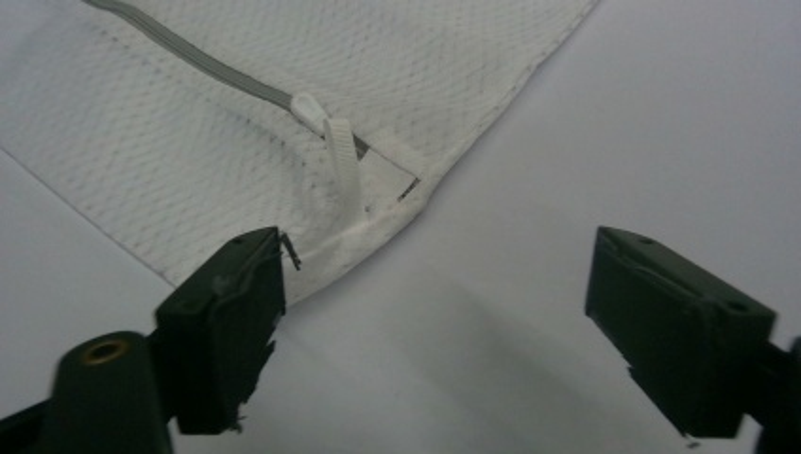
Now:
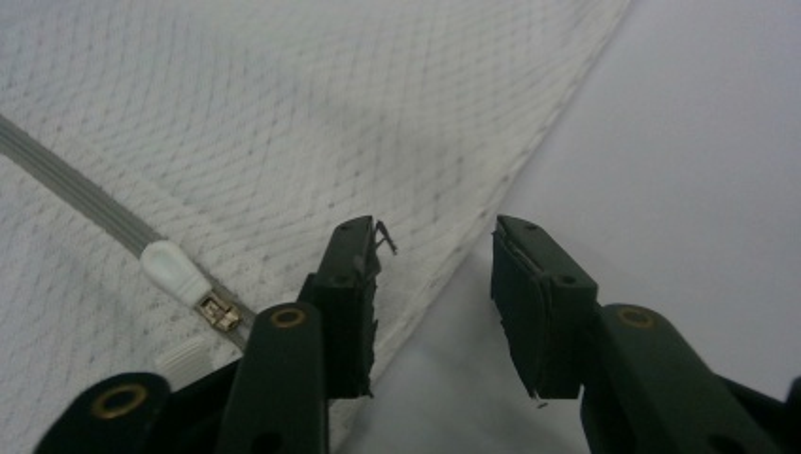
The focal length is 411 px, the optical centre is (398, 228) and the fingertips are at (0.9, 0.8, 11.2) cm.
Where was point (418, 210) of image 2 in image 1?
[469, 87]
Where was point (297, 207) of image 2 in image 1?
[385, 87]
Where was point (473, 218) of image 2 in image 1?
[506, 90]
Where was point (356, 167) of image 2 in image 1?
[425, 63]
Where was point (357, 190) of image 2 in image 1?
[427, 77]
